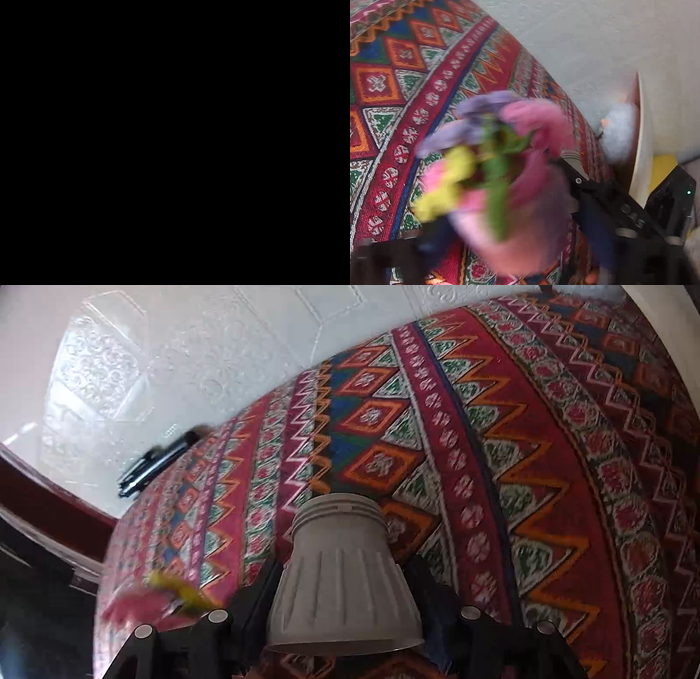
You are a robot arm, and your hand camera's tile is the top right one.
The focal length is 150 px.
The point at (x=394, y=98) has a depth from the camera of 8 cm.
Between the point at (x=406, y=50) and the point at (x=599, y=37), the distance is 40 cm.
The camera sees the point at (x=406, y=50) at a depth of 9 cm.
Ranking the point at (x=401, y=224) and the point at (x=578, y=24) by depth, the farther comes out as the point at (x=578, y=24).
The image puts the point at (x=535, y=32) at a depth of 30 cm.
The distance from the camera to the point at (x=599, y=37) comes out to 29 cm.
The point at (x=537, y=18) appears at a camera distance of 27 cm.
